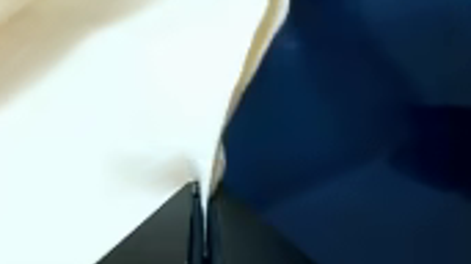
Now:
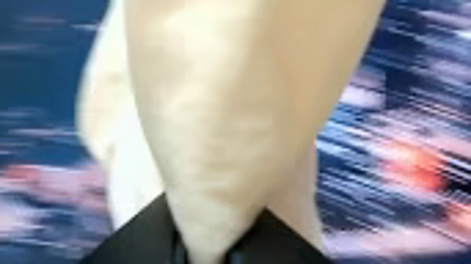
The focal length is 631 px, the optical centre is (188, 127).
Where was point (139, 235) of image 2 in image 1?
on the gripper
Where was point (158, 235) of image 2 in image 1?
on the gripper
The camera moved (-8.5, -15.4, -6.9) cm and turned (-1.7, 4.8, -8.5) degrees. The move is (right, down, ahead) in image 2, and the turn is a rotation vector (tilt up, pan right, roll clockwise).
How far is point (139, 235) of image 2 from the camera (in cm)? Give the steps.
Match in image 1: it moves with the camera, so can't triangulate
Depth ≈ 12.8 cm
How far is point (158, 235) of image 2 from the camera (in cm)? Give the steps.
Match in image 1: it moves with the camera, so can't triangulate
Depth ≈ 12.8 cm
